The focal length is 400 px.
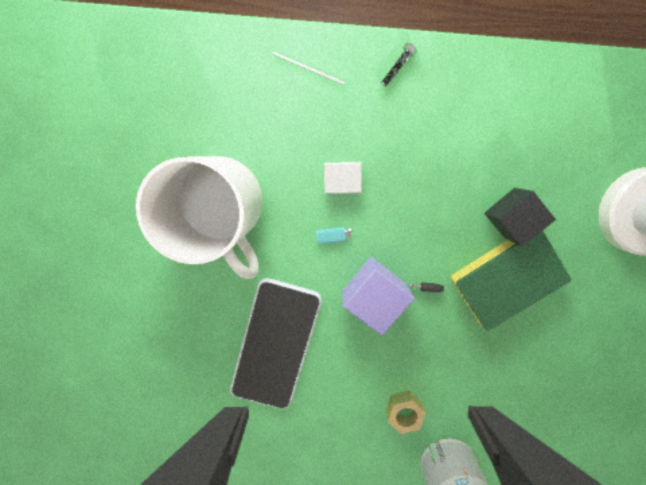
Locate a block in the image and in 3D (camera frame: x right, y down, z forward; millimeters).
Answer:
[377, 297], at (54, 54, 393)

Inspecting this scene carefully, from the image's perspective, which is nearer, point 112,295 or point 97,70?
point 97,70

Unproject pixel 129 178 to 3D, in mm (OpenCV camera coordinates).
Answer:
(-202, -67, 425)

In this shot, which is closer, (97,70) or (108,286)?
(97,70)

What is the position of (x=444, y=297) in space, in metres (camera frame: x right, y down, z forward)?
(0.136, 0.061, 0.444)

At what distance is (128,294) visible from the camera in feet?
1.49

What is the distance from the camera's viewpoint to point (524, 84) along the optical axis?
0.39 m

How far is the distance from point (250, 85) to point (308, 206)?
0.13 meters

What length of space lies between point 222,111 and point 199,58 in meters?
0.05

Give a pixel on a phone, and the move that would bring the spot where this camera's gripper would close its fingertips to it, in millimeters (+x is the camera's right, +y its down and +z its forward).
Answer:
(275, 342), offset (-66, 53, 310)

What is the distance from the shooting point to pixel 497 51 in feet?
1.27

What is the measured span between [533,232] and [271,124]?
0.28 metres

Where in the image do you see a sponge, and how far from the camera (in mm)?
(510, 279), 412 mm

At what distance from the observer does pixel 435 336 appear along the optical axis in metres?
0.45

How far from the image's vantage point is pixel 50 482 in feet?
1.67

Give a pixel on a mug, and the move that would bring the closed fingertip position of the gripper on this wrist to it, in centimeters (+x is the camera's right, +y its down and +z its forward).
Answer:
(201,210), offset (-14.1, -9.3, 28.3)

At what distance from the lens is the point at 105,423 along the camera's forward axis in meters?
0.49

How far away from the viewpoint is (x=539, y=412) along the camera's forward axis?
1.549ft

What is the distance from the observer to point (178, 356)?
46.8 cm

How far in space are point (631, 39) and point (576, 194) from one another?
1.13m

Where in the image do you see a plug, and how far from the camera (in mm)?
(333,235), 425 mm
